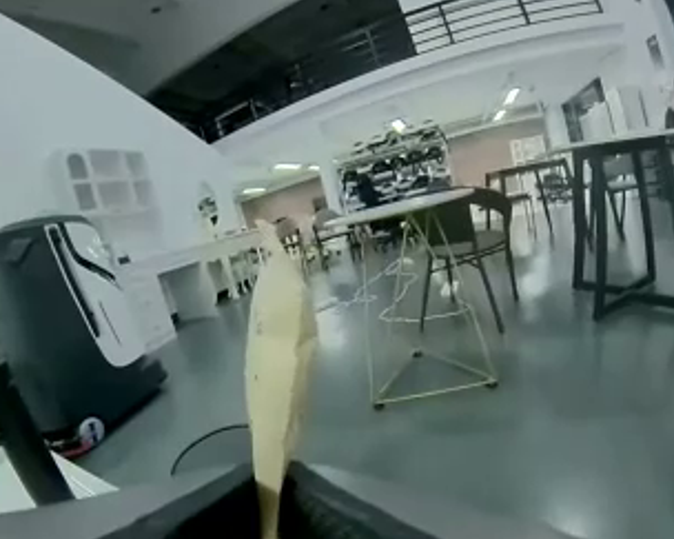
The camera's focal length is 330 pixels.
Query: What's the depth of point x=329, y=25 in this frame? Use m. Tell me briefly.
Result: Point x=329, y=25 has a depth from the camera of 6.109 meters.
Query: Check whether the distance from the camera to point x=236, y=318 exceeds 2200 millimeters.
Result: yes
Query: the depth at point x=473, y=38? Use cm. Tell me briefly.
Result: Looking through the camera, point x=473, y=38 is about 477.4 centimeters away.
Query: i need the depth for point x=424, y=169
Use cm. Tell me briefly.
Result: From the viewpoint of this photo, point x=424, y=169 is 569.3 centimeters away.
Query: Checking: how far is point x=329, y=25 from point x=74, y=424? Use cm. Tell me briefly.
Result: The straight-line distance between point x=329, y=25 and point x=74, y=424 is 763.3 centimeters.
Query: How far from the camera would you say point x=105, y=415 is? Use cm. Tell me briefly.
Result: Measured from the camera, point x=105, y=415 is 122.8 centimeters away.
